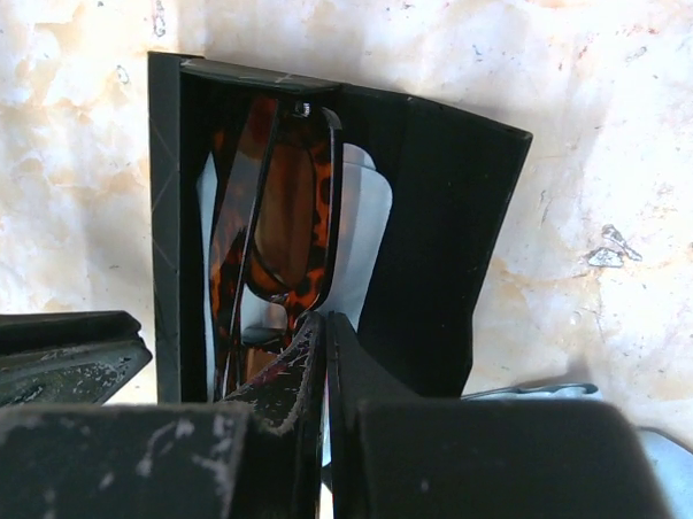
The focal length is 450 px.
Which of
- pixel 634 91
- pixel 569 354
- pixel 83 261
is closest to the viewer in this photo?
pixel 634 91

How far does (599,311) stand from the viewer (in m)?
0.128

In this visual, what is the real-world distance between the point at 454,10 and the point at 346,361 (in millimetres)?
92

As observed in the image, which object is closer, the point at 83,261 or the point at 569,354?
the point at 569,354

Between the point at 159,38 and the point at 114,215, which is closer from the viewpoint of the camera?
the point at 159,38

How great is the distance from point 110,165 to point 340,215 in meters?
0.104

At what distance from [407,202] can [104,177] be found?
12.4 centimetres

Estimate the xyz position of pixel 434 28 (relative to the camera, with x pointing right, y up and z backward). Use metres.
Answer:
(0.023, 0.061, -0.118)

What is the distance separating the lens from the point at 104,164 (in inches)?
6.87

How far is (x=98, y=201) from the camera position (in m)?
0.183

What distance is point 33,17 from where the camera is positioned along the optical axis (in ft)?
0.532

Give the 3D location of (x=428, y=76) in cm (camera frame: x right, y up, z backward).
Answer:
(2.2, 5.0, -12.3)

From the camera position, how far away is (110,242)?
7.41 inches

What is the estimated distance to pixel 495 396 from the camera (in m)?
0.148

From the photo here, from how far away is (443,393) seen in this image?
148 mm

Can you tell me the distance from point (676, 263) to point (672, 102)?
41 millimetres

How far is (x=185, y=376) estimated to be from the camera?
0.148 metres

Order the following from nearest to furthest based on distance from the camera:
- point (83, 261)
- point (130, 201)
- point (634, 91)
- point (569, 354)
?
point (634, 91)
point (569, 354)
point (130, 201)
point (83, 261)

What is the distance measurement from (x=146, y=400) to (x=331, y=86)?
0.176 metres

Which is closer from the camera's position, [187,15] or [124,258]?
[187,15]

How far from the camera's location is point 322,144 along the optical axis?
0.119 m

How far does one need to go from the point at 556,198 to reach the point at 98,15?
16.1 cm

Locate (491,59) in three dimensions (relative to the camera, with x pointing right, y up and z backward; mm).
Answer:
(37, 52, -116)
